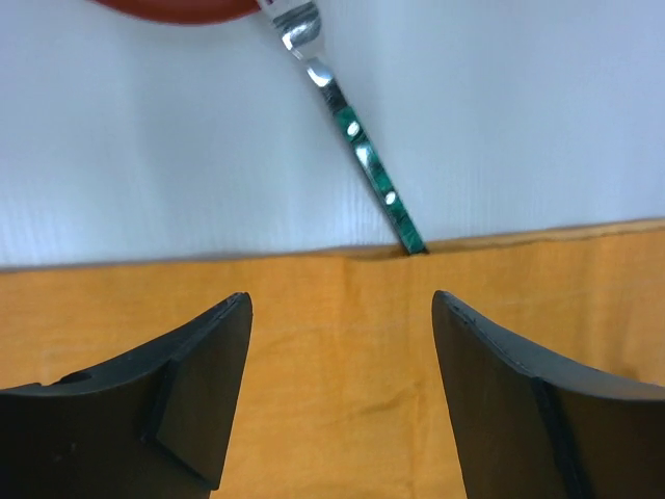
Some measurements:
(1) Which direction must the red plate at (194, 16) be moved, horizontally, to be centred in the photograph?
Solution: Right
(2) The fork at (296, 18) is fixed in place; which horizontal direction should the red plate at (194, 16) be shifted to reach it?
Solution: Right
